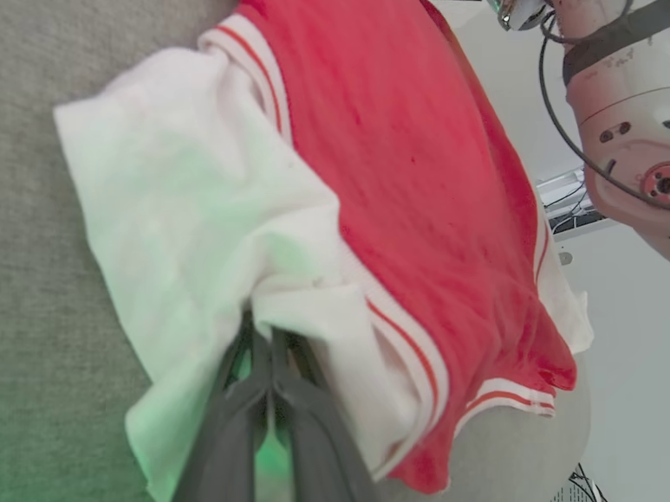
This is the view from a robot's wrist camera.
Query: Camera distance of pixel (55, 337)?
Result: 75 millimeters
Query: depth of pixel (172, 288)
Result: 88 millimeters
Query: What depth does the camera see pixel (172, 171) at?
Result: 89 millimeters
